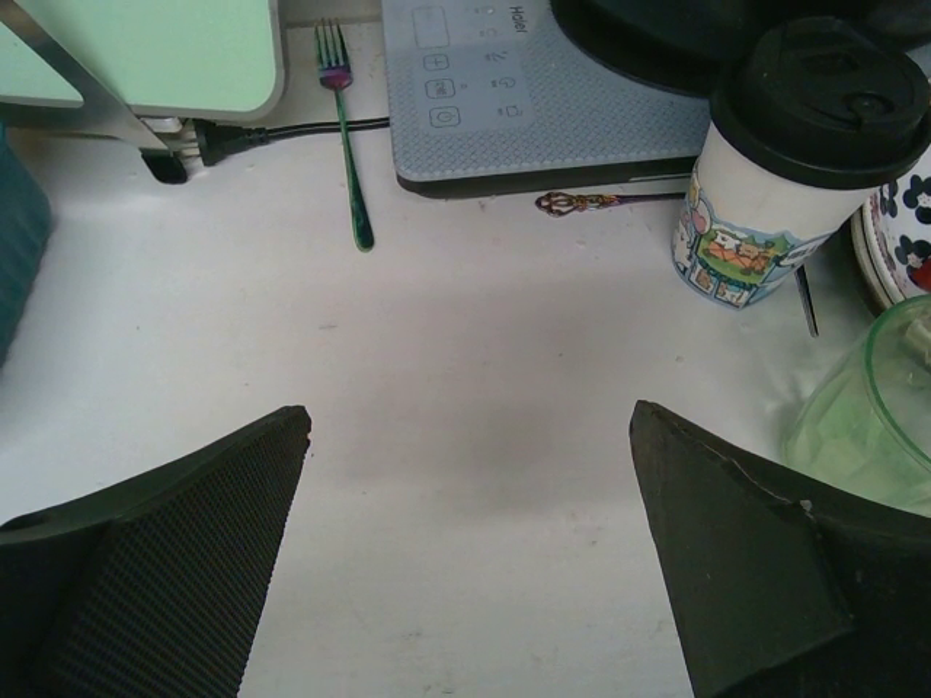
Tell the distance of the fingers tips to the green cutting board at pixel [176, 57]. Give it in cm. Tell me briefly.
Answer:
The green cutting board at pixel [176, 57] is located 29.8 cm from the end effector's fingertips.
